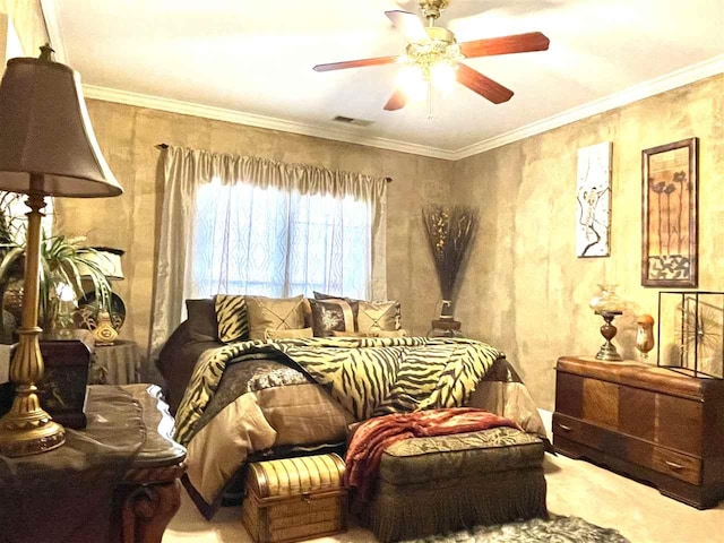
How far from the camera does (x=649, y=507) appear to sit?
2770mm

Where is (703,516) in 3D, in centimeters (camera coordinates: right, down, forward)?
(175, 126, 268)

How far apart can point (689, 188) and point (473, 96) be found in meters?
1.63

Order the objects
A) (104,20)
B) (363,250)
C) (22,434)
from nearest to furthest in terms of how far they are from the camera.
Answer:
1. (22,434)
2. (104,20)
3. (363,250)

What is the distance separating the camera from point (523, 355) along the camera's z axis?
15.4ft

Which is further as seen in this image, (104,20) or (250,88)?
(250,88)

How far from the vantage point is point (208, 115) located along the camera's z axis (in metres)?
4.56

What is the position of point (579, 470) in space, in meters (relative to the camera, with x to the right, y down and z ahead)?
(1.38, 1.26, 3.31)

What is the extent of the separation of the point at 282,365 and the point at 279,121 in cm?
279

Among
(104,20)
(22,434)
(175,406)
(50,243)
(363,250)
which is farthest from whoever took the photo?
(363,250)

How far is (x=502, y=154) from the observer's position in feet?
16.6

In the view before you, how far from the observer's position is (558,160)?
4461 millimetres

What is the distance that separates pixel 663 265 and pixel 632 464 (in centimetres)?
134

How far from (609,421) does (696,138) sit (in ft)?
6.32

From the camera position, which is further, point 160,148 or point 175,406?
point 160,148

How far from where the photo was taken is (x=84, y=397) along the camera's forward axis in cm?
111

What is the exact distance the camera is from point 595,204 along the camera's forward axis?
161 inches

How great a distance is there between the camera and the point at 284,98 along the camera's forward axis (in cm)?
426

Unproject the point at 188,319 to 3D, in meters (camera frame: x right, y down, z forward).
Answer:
(-1.35, 0.37, 4.05)

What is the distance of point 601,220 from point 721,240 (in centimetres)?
91

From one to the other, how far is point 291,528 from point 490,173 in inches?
156

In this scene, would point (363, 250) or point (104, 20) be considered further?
point (363, 250)

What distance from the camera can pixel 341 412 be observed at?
2725 millimetres
